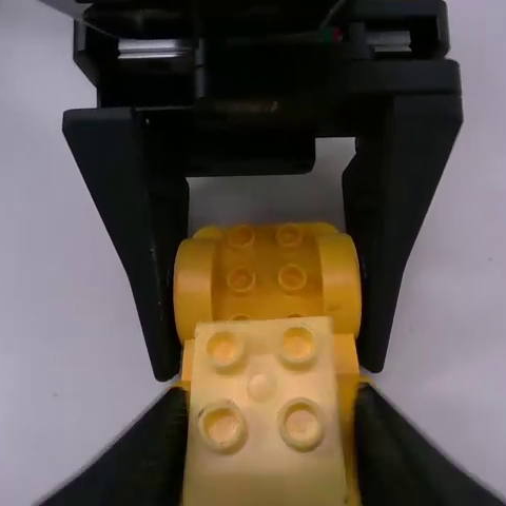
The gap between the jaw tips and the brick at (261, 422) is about 1 cm.
